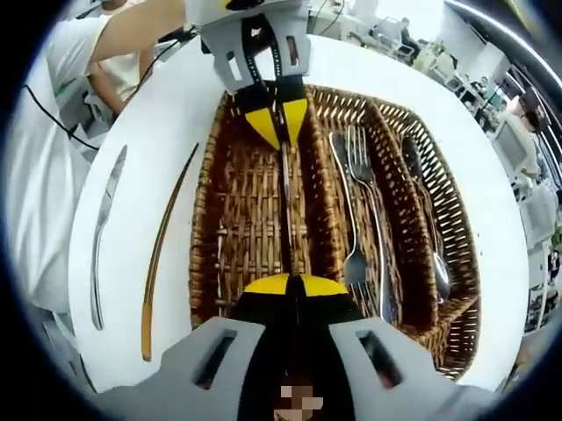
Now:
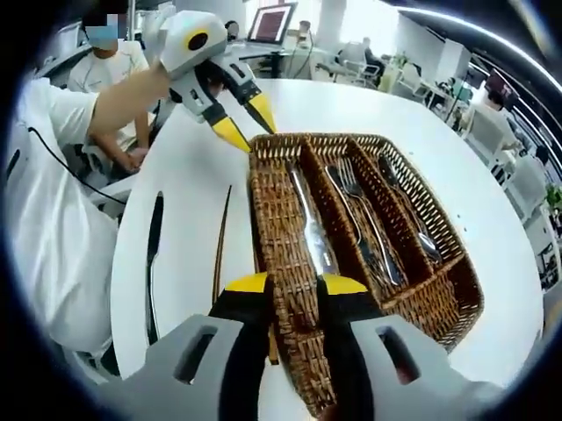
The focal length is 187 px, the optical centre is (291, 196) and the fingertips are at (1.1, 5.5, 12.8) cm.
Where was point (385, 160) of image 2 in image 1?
[412, 143]
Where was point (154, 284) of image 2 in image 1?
[99, 260]
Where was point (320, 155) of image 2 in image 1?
[325, 117]
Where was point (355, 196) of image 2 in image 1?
[361, 183]
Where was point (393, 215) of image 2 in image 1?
[408, 221]
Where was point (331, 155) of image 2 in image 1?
[341, 120]
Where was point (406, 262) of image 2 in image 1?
[406, 291]
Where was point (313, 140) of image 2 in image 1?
[319, 96]
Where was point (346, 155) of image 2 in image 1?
[361, 124]
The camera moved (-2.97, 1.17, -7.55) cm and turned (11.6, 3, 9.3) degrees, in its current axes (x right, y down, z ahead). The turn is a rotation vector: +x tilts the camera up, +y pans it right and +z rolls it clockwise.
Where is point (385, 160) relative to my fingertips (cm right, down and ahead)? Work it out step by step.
Same point in image 1: (412, 143)
Lens distortion: too large to triangulate
Depth by eye ≈ 29.0 cm
Right of the camera ≈ 16.3 cm
Down from the camera ≈ -6.1 cm
From the fingertips = (right, down, depth) - fingertips = (16.3, -6.1, 29.0) - (1.1, 5.5, 12.8) = (15.2, -11.6, 16.2) cm
Between the fingers? no
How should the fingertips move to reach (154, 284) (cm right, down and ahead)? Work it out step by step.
Same point in image 1: (99, 260)
Lens distortion: too large to triangulate
Depth by eye ≈ 15.2 cm
Right of the camera ≈ -15.7 cm
Down from the camera ≈ 10.1 cm
From the fingertips = (right, down, depth) - fingertips = (-15.7, 10.1, 15.2) - (1.1, 5.5, 12.8) = (-16.8, 4.6, 2.4) cm
Between the fingers? no
